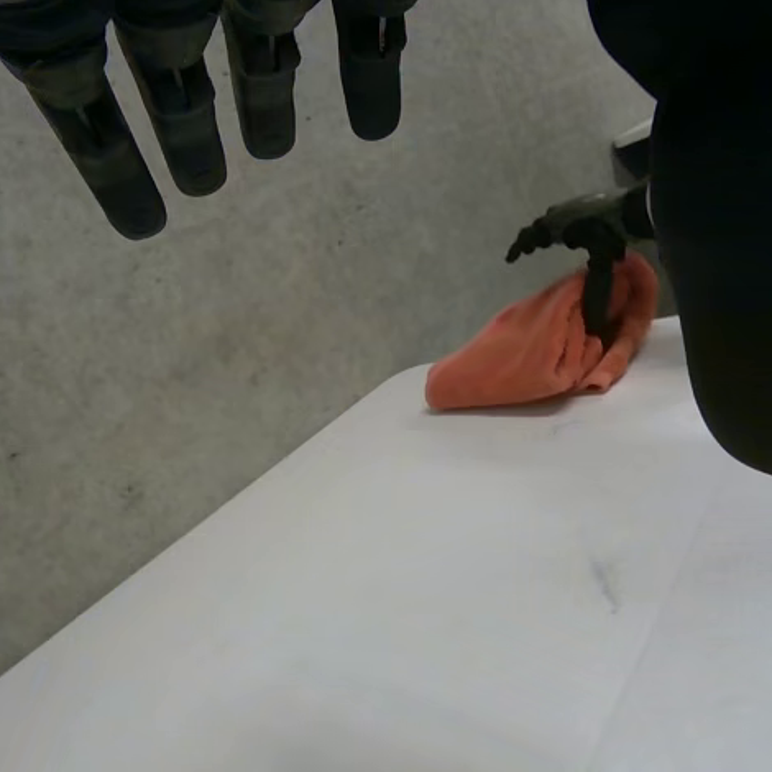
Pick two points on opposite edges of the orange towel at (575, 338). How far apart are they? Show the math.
Physical span ≈ 24.7 cm
Opposite edges: (436, 408), (655, 298)
Span in the image = √((655 - 436)² + (408 - 298)²) = 245 px
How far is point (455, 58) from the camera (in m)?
1.179
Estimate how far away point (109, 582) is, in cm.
65.8
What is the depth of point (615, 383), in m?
0.590
